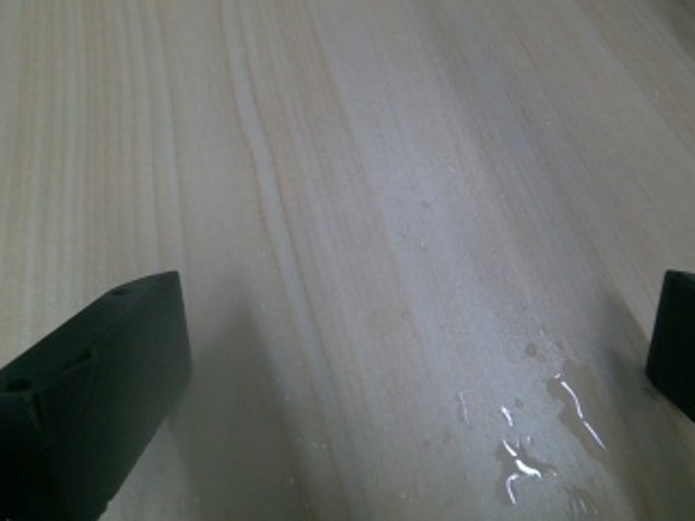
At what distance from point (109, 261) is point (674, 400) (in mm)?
115

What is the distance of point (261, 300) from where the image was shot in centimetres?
10.2

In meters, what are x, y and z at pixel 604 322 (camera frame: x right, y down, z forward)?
(0.054, 0.013, 0.096)

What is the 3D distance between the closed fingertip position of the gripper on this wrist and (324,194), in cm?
3.1

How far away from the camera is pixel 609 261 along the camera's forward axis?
0.102 m

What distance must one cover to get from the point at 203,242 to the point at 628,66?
0.415 feet

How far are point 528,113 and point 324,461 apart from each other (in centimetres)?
9.9

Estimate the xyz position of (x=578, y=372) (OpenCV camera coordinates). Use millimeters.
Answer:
(46, 22, 92)

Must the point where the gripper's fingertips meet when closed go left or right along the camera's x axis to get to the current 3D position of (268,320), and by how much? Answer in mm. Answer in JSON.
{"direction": "left", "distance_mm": 32}

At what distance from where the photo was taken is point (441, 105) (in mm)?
126

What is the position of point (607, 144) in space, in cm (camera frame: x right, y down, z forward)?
(6.7, -3.0, 11.8)

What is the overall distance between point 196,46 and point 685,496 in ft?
0.524

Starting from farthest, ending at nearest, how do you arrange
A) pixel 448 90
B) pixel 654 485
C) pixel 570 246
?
pixel 448 90
pixel 570 246
pixel 654 485

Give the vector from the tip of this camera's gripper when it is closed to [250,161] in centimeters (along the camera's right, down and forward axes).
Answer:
(-3.9, -3.1, 0.8)

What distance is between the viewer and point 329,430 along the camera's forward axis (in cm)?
9.0

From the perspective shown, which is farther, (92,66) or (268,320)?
(92,66)

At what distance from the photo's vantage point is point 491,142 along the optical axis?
0.392ft

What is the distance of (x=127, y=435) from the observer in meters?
0.069

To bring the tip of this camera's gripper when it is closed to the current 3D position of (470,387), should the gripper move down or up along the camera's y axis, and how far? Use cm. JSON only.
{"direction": "down", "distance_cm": 1.9}

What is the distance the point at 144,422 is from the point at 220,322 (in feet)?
0.098

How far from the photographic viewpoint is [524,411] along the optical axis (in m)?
0.089

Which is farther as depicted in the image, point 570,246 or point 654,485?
point 570,246

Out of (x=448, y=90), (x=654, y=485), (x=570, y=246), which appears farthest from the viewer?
(x=448, y=90)

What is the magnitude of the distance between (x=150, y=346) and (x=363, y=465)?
0.043 meters

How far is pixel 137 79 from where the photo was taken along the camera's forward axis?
0.135 meters

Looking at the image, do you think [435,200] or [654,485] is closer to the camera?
[654,485]

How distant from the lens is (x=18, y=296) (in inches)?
4.18
